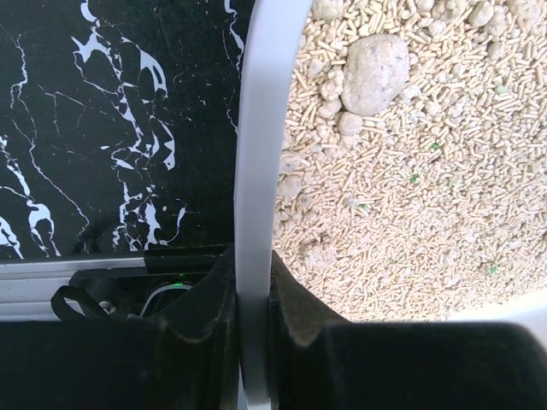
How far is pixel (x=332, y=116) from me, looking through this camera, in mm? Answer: approx. 151 millimeters
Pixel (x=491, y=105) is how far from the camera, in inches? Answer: approx. 6.6 inches
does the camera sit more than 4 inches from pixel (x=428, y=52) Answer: yes
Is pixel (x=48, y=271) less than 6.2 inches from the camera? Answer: no
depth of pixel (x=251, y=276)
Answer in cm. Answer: approx. 9.5 centimeters
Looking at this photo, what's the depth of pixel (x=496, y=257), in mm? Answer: approx. 221 millimeters
